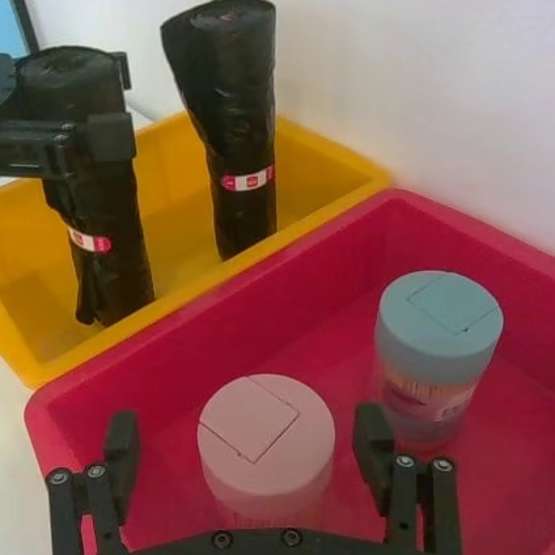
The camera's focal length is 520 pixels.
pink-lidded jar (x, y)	(266, 432)
